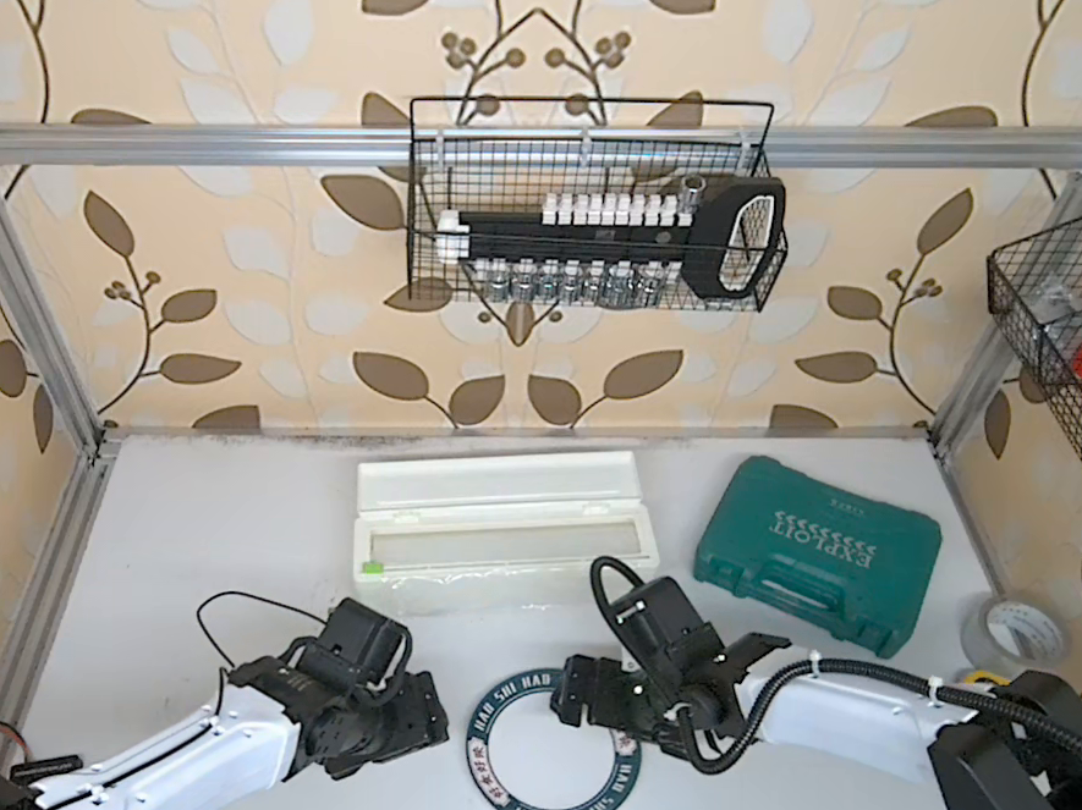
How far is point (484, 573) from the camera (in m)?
0.994
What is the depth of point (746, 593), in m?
1.042
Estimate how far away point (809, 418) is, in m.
1.249
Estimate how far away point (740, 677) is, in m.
0.661
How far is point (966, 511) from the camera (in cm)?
120.5
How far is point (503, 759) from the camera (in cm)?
92.7
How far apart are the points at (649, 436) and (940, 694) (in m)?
0.736
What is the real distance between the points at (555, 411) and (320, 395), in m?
0.323
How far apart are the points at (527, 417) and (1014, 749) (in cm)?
81.1
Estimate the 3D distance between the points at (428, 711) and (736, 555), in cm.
43.2
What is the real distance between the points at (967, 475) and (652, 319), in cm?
51.1
